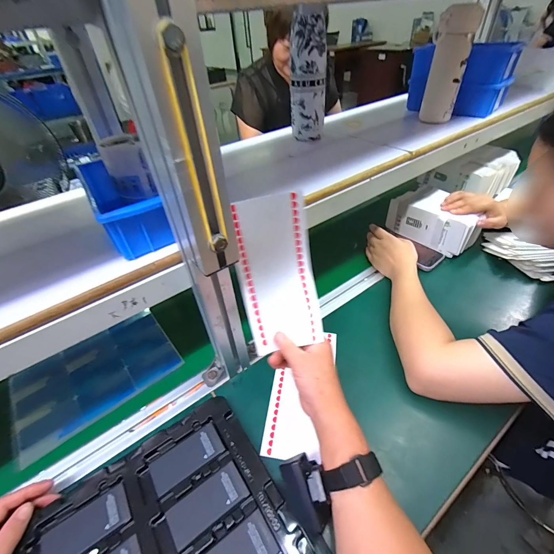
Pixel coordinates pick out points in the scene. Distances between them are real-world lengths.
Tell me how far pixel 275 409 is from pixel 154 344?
250 millimetres

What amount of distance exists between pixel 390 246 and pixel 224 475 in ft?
1.615

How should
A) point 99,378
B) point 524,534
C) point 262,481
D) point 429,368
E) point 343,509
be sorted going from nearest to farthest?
point 343,509 < point 262,481 < point 429,368 < point 99,378 < point 524,534

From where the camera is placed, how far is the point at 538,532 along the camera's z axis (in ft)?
2.684

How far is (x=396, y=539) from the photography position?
0.270m

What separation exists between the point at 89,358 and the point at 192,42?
524mm

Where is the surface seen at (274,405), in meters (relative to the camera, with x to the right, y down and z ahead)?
(-0.004, 0.191, 0.447)

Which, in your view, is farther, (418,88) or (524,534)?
(524,534)

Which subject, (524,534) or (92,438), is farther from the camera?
(524,534)

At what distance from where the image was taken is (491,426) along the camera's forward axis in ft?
1.308

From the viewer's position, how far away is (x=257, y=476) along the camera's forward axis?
355 millimetres

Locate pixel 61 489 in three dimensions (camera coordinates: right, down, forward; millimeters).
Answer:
(-277, 273, 384)

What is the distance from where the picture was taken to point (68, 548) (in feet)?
1.047

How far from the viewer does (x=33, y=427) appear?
444mm

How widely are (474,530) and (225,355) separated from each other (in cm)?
98.7

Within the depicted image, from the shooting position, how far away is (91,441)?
427 mm

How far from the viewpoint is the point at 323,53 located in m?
0.529

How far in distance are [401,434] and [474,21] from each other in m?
0.717

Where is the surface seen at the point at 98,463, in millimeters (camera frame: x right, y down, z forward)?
(-241, 252, 405)

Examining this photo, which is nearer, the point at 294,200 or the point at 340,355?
the point at 294,200

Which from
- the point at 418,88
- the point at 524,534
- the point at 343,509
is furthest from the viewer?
the point at 524,534

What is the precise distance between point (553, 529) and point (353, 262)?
95.2cm

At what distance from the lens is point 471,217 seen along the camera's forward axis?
618 millimetres
